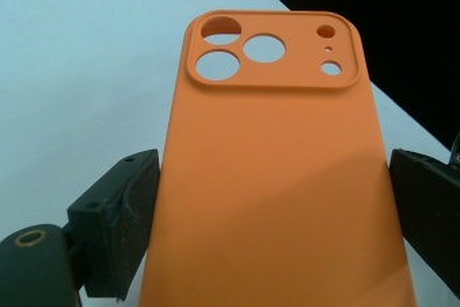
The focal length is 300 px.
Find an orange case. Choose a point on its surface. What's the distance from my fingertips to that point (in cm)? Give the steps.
Where the fingertips would meet: at (267, 182), depth ≈ 11.4 cm
Orange case: at (276, 251), depth ≈ 7.9 cm
Forward = object depth - fingertip depth = 7.9 - 11.4 = -3.5 cm
Right of the fingertips ≈ -0.1 cm
Down from the fingertips ≈ 1.6 cm
Distance = √(forward² + right² + down²) = √((-3.5)² + (-0.1)² + 1.6²) = 3.8 cm
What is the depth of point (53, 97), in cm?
18.2
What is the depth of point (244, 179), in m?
0.09
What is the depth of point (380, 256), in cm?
7.9
